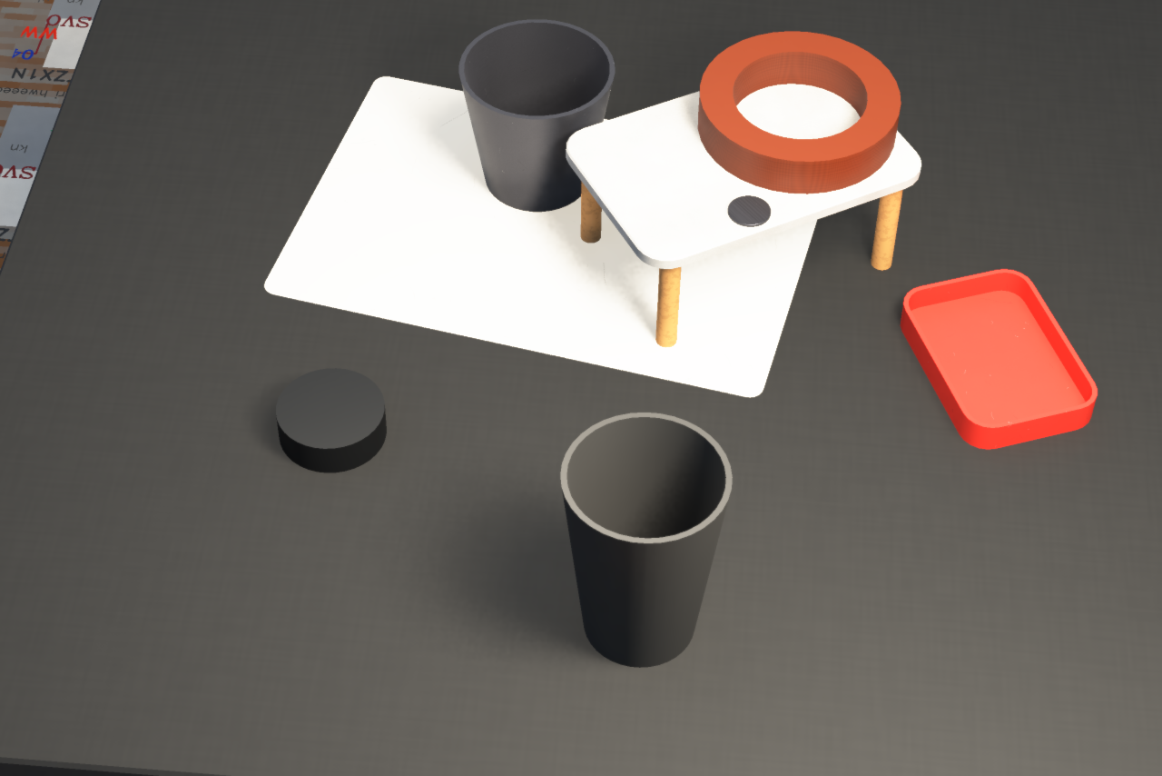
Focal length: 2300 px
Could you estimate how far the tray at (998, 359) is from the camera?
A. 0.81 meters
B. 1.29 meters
B. 1.29 meters
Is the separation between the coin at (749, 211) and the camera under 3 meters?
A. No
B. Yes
B. Yes
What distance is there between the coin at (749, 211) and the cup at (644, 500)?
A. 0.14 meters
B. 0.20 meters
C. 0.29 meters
B. 0.20 meters
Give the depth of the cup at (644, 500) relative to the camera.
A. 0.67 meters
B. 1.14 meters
B. 1.14 meters
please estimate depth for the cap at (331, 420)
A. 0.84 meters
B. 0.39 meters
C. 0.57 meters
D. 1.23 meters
D. 1.23 meters
